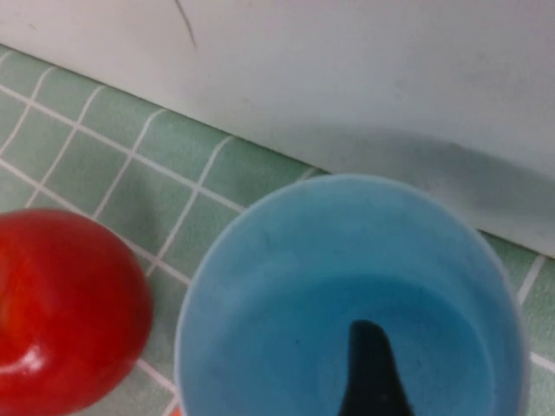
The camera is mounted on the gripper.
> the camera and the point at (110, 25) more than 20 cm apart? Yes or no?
Yes
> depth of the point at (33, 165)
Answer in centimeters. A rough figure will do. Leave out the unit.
34
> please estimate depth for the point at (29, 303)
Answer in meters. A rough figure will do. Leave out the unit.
0.19
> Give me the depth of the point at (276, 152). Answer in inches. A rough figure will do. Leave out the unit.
11
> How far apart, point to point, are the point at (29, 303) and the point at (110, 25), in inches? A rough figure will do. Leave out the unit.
5
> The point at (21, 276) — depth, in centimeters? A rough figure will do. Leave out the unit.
19
